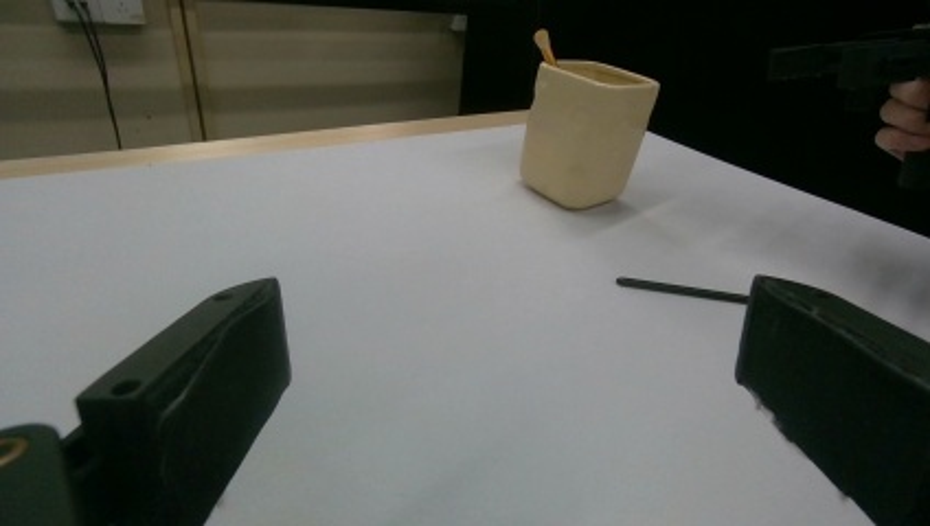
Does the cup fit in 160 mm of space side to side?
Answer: yep
